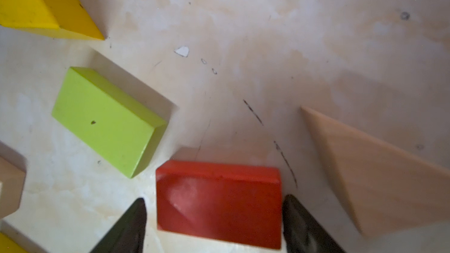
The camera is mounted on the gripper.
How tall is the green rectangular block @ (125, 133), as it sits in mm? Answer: approximately 16 millimeters
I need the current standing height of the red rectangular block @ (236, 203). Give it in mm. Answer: approximately 18 millimeters
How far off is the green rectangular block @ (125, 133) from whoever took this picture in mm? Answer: approximately 103 millimeters
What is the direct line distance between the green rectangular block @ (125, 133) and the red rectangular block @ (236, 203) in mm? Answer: approximately 63 millimeters
